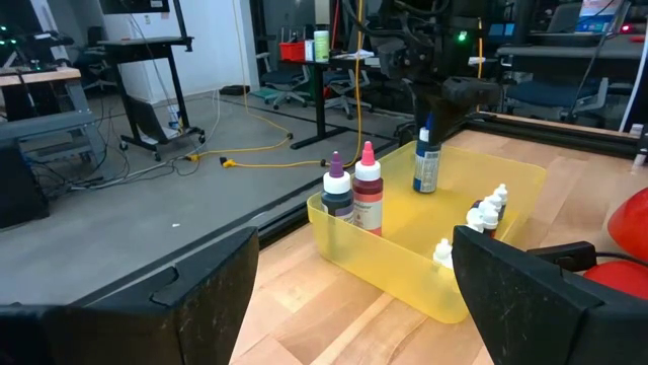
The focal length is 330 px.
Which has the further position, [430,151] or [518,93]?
[518,93]

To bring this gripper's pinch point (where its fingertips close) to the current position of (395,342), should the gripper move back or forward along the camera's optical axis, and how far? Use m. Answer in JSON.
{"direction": "forward", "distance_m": 0.166}

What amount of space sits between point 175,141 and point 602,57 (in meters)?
3.346

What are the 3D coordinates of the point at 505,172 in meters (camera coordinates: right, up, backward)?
(0.240, 0.017, -0.438)

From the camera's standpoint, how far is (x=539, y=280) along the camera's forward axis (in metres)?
0.068

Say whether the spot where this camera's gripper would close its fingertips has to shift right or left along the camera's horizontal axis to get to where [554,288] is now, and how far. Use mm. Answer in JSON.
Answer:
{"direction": "right", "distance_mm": 35}

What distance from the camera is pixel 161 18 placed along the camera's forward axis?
357.7 cm

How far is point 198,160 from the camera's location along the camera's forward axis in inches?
115.14

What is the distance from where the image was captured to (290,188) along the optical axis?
8.025 ft

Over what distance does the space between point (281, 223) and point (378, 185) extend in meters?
0.138

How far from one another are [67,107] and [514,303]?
3.459 metres

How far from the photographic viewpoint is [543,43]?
1.224m

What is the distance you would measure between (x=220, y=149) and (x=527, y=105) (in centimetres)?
258.4

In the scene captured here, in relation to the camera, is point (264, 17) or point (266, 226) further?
point (264, 17)

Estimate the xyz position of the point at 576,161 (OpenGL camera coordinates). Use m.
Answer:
(0.450, 0.043, -0.584)

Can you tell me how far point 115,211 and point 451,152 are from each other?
235.2 cm

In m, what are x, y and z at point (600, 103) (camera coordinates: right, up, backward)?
(1.938, 0.579, -2.292)

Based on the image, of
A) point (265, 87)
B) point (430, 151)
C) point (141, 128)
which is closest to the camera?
point (430, 151)

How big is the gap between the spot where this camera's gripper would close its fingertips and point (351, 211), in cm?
24.5

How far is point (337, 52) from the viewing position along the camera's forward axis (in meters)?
2.602

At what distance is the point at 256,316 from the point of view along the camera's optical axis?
305mm

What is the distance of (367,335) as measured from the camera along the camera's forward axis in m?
0.283

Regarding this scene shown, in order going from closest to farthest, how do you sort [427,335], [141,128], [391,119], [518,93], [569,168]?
[427,335] → [569,168] → [518,93] → [141,128] → [391,119]

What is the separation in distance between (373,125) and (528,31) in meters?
2.326

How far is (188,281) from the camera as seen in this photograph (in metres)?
0.068

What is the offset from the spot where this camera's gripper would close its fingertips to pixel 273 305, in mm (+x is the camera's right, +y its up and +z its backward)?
(-61, -97, -207)

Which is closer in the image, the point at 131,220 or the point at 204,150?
the point at 131,220
